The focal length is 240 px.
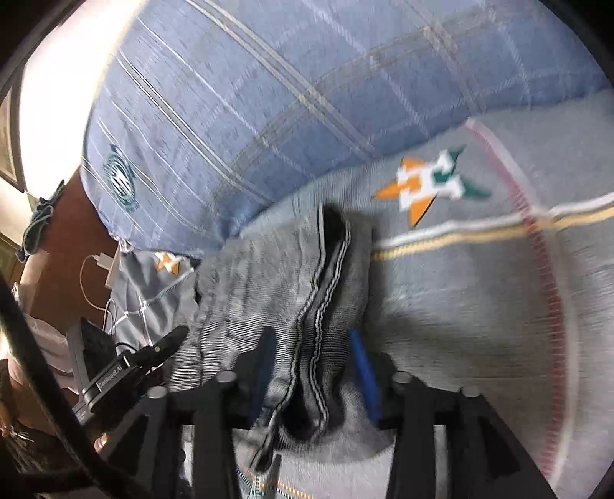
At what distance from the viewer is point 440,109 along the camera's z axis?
0.592 feet

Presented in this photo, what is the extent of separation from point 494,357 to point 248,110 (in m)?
0.316

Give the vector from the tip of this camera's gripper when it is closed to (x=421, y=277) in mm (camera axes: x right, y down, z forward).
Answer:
(70, -31, 13)

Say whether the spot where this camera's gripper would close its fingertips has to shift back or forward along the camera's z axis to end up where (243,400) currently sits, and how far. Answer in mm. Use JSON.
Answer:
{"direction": "back", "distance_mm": 55}

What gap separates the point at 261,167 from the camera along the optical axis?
28.1cm

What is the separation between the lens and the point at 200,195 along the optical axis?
33.2 centimetres

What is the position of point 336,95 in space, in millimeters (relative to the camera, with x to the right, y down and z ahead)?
(26, -179, 193)

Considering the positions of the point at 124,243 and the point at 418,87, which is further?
the point at 124,243

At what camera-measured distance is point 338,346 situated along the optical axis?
12.3 cm

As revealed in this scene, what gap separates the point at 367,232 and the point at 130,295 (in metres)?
0.550

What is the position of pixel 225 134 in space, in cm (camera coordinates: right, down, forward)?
(-10.9, -17.1, 25.0)

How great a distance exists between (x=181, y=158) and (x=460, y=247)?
0.364m

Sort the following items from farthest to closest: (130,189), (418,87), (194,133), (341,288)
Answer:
(130,189)
(194,133)
(418,87)
(341,288)

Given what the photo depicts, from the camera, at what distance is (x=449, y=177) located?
15.9 cm

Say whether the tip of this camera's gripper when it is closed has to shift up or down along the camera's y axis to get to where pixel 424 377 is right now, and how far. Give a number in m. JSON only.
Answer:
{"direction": "down", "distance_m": 0.025}

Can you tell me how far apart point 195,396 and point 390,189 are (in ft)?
0.694

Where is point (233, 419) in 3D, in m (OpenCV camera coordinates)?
(-0.027, 0.052, 0.067)

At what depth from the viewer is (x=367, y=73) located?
16.7 centimetres

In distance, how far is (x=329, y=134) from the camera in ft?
0.767

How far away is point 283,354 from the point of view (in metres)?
0.124

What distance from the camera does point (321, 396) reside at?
0.109 m

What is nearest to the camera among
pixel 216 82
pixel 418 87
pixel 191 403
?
pixel 191 403

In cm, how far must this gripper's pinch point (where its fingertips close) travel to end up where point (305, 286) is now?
2.9

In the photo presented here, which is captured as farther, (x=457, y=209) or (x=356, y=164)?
(x=356, y=164)

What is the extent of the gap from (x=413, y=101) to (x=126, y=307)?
0.641 meters

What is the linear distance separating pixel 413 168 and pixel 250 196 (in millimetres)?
225

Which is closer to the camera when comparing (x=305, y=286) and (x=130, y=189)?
(x=305, y=286)
